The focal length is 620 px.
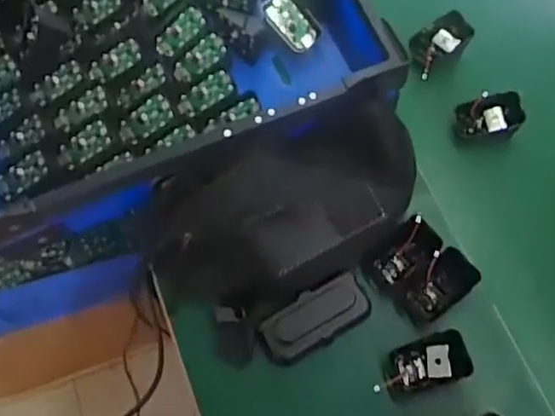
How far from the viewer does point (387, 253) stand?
610 mm

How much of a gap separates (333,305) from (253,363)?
9.3cm

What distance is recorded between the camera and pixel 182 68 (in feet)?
2.276

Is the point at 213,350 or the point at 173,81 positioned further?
the point at 173,81

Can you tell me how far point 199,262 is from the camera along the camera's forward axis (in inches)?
22.77

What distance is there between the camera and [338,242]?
0.574 meters

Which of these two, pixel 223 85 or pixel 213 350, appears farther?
pixel 223 85

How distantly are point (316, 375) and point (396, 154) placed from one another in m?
0.222

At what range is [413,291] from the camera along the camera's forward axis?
595mm

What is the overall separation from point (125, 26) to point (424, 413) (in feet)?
1.708

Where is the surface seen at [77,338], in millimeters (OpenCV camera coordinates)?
(-392, 255, 1238)

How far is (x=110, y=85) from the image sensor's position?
68.8 centimetres

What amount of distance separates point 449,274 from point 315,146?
0.580ft

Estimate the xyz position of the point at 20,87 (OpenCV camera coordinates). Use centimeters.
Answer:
(-27.7, -13.0, 68.3)

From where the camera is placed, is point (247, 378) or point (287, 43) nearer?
point (247, 378)

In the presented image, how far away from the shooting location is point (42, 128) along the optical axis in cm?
66.1

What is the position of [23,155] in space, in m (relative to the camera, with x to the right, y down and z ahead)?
(-0.262, -0.054, 0.653)

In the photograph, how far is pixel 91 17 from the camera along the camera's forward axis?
724 millimetres

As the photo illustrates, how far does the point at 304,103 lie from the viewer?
0.600 metres

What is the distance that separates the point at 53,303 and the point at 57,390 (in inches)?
14.93

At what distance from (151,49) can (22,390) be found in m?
0.833
